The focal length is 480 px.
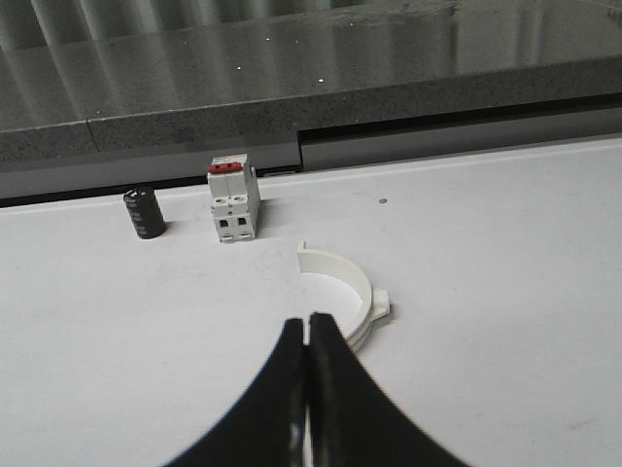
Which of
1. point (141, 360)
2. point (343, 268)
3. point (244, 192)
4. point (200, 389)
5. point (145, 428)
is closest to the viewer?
point (145, 428)

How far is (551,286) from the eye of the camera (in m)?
0.355

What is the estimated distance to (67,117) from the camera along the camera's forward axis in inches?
21.70

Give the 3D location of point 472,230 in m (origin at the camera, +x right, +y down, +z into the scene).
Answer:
(0.148, 0.007, 0.430)

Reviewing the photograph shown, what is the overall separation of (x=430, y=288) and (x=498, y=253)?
0.239 feet

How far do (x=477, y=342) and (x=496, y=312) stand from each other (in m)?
0.034

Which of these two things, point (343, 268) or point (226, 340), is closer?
point (226, 340)

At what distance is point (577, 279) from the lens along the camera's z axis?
358mm

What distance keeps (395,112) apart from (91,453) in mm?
420

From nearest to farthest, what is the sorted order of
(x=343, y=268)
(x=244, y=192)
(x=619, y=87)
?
(x=343, y=268) < (x=244, y=192) < (x=619, y=87)

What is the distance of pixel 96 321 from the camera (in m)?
0.389

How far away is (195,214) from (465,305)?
30.0cm

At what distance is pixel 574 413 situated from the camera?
26.6 centimetres

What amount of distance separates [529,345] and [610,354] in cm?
4.6

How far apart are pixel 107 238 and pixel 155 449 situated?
275 mm

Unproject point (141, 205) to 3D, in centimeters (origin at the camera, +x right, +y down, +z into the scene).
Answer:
(-16.3, -1.6, 47.1)

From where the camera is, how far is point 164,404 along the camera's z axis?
0.309m

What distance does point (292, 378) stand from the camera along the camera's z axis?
84mm

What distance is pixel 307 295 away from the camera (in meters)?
0.384

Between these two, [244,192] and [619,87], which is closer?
[244,192]

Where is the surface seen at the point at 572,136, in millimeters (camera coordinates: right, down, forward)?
(309, -99, 562)

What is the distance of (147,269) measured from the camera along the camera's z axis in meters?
0.445

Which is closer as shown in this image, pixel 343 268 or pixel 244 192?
pixel 343 268
